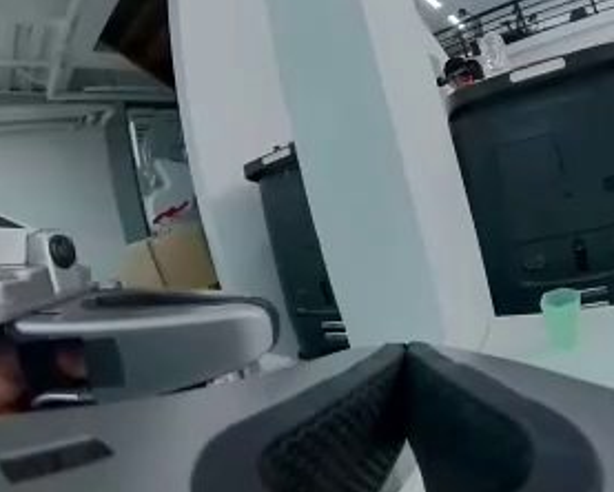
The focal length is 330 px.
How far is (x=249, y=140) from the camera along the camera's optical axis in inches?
53.83

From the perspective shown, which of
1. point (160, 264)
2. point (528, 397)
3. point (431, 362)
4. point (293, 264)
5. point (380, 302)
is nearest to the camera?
point (528, 397)

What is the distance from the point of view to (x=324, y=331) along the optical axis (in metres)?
1.15

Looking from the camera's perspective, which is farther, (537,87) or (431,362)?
(537,87)

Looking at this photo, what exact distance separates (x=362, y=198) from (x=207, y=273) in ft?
3.37

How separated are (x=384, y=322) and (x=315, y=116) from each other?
36.6 centimetres

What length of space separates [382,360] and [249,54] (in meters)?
1.54

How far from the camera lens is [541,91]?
1.890 feet

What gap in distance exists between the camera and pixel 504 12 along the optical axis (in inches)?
166.94

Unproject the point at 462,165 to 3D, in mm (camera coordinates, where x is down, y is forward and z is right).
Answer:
(-202, 775, 394)

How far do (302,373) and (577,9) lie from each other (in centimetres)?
655.2

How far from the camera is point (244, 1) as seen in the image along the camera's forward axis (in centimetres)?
131.9

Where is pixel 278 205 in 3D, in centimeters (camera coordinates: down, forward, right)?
(-13.4, 113.6, -9.8)

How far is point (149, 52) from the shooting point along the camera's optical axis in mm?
2507

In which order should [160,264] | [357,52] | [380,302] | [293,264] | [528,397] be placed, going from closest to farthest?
[528,397] → [357,52] → [380,302] → [293,264] → [160,264]

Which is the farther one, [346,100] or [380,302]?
[380,302]

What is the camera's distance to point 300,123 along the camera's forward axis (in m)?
0.56

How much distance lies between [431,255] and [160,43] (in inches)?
113.14

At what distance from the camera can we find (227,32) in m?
1.30

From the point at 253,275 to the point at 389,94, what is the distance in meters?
1.05

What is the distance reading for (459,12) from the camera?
4788 millimetres

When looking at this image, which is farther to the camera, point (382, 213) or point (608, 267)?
point (608, 267)

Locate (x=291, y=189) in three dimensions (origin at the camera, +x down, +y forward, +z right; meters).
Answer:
(-0.177, 1.073, -0.052)
